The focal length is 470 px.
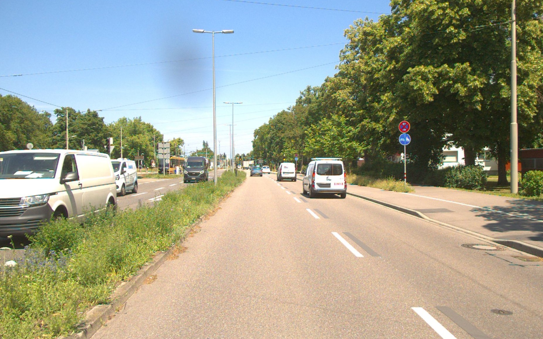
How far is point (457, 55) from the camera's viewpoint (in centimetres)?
2910

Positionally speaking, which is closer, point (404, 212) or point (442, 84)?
point (404, 212)

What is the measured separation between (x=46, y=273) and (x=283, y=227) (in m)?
7.22

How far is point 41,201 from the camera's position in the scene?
31.6ft

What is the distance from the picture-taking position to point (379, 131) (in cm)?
4306

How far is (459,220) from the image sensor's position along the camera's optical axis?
43.4 ft

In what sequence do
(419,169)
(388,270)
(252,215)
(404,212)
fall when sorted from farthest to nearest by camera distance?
(419,169)
(404,212)
(252,215)
(388,270)

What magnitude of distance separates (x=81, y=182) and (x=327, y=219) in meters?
6.75

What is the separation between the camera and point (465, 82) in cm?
2746

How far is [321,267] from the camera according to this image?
712 centimetres

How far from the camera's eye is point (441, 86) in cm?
2815

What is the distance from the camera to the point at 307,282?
20.2 feet

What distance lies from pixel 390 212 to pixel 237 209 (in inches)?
204

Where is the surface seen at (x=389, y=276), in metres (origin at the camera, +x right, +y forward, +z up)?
(1.66, 6.65, -1.43)

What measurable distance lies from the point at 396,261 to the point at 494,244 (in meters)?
3.13

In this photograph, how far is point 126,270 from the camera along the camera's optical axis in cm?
597

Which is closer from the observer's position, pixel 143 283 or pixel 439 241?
pixel 143 283

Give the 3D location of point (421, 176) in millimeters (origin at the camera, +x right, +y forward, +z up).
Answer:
(10797, 34258, -467)

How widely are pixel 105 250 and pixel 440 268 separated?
4860 mm

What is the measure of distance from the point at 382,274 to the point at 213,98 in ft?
70.3

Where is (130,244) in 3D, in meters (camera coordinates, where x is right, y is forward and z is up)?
(-1.89, 6.39, -0.96)

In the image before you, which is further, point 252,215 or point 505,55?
point 505,55

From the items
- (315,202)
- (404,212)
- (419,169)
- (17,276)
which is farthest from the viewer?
(419,169)
